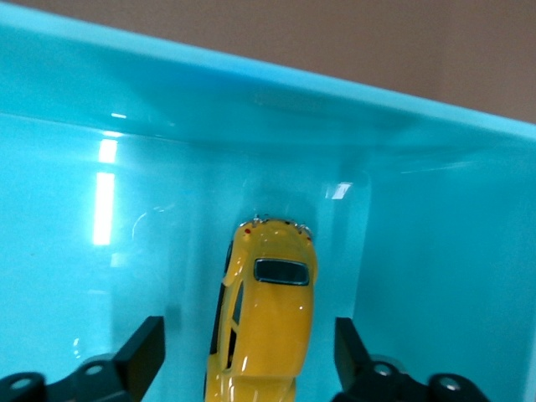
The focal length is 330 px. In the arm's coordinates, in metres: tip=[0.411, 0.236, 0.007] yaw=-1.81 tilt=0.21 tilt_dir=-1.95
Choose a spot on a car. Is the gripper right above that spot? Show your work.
Car: pixel (264, 322)
Spot straight below the gripper: (250, 327)
Gap right in the picture ≈ 0.003 m
Gap up in the picture ≈ 0.011 m
Picture right, in the arm's axes = (cos(yaw), sin(yaw)) = (cos(-1.81), sin(-1.81)) = (-0.237, -0.972)
Picture up, in the arm's axes = (-sin(yaw), cos(yaw)) = (0.972, -0.237)
Move = gap right × picture right + gap up × picture up = 0.003 × (-0.237, -0.972) + 0.011 × (0.972, -0.237) = (0.010, -0.006) m
New position = tip + move = (0.411, 0.236) + (0.010, -0.006) = (0.421, 0.230) m
Length of the move = √(0.010² + (-0.006)²) = 0.012 m
Lined up (within 0.02 m)? 0.012 < 0.02, so yes
